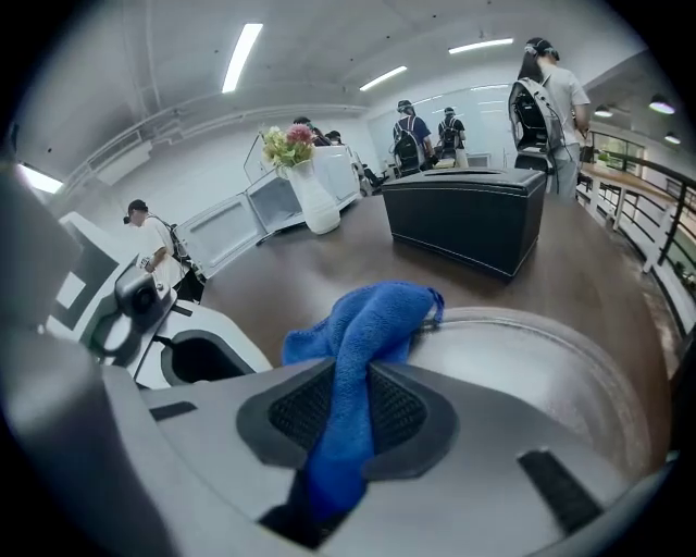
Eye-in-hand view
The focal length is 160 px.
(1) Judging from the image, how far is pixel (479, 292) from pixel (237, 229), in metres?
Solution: 0.893m
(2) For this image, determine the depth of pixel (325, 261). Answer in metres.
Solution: 0.310m
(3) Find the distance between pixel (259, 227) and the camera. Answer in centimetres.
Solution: 75.4cm
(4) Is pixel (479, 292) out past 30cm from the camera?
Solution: no
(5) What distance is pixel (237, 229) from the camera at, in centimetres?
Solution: 67.3cm
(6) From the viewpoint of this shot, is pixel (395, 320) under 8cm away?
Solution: no
